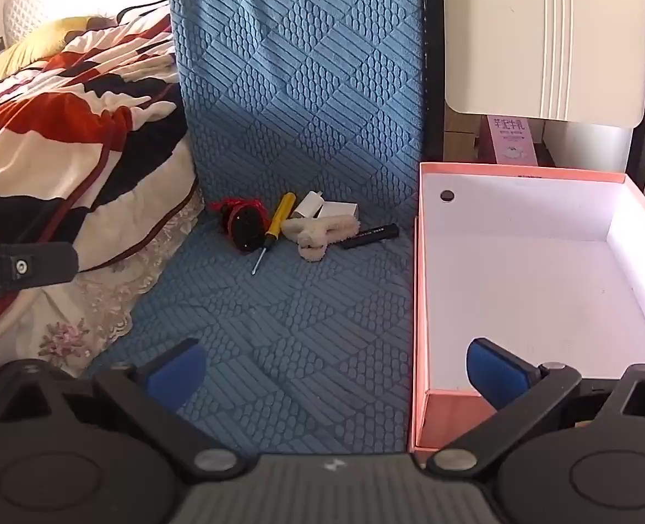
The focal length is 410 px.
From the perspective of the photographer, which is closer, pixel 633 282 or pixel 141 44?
pixel 633 282

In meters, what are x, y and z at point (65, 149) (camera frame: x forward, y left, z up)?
(0.470, 0.357, 0.151)

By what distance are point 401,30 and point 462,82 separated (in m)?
0.10

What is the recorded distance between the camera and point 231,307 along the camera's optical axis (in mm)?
504

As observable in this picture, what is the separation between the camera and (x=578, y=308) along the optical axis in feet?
1.36

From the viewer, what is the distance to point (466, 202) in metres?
0.51

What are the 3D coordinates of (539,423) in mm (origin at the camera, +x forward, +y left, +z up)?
(65, -40, -31)

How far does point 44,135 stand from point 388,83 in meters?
0.48

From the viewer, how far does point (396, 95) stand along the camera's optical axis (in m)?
0.48

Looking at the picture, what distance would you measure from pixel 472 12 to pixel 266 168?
0.37 meters

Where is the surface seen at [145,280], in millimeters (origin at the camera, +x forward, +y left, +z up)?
(549, 254, -28)

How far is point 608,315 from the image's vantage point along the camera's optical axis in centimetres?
39.6

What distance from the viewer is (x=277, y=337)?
456 millimetres

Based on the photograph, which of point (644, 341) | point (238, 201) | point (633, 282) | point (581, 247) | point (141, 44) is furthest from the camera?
point (141, 44)

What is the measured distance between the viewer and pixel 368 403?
37.6 cm

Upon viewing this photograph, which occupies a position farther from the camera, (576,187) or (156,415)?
(576,187)

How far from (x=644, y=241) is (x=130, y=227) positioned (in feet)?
2.21

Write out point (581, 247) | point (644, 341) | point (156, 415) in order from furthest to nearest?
1. point (581, 247)
2. point (644, 341)
3. point (156, 415)

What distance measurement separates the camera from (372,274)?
0.52m

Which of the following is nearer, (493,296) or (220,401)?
(220,401)

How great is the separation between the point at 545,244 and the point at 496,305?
5.85 inches

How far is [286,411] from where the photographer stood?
14.92 inches

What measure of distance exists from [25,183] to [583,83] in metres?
0.72
